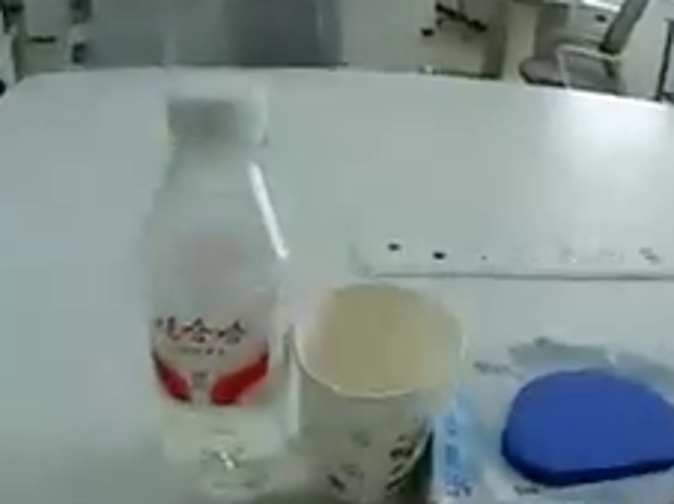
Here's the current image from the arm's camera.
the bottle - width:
0.04 meters.
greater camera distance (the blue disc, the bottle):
The blue disc.
